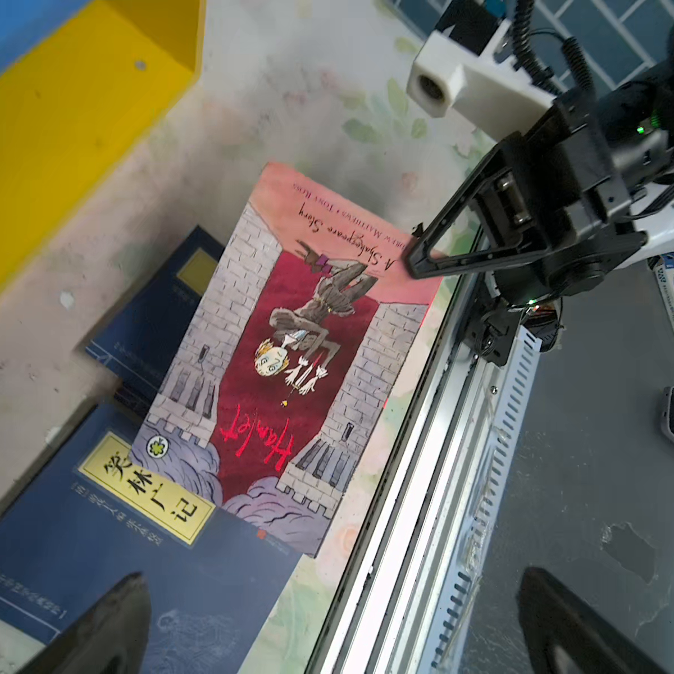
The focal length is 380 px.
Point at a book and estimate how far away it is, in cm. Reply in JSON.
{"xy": [312, 310], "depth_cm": 23.9}
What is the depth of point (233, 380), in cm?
24.0
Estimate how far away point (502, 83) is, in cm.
21.0
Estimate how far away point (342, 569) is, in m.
0.337
